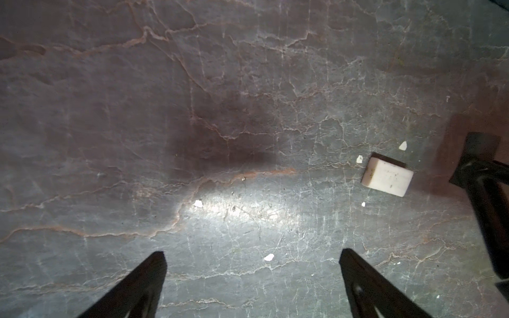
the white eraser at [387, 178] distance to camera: 16.0 centimetres
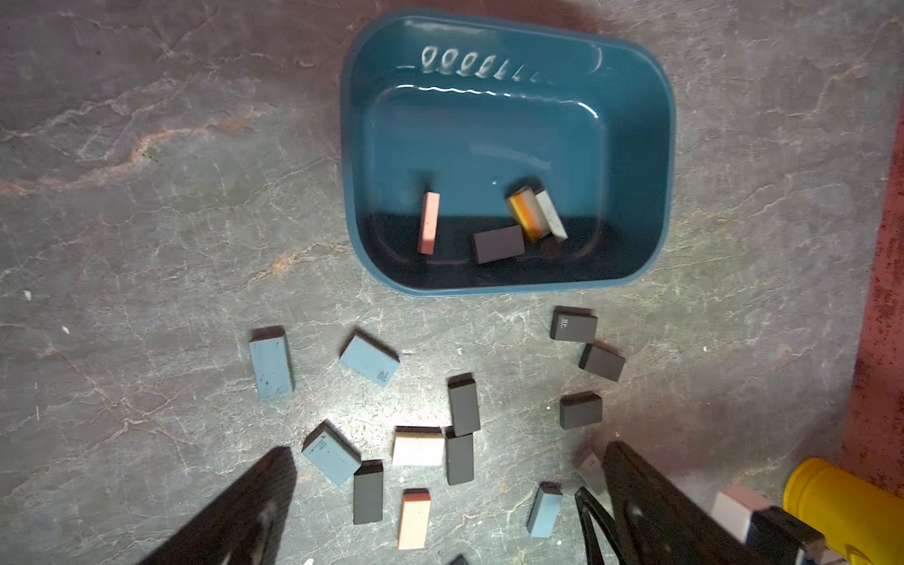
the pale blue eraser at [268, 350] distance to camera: 24.3 centimetres
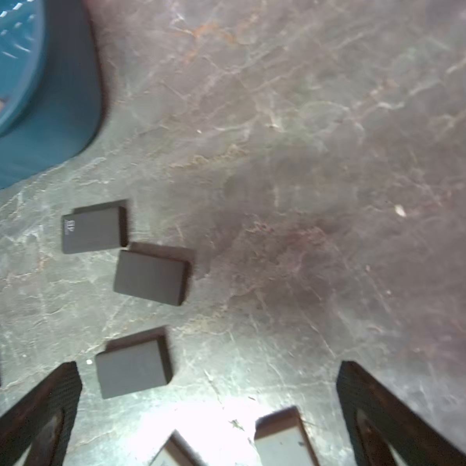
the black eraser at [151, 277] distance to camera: 15.9 centimetres
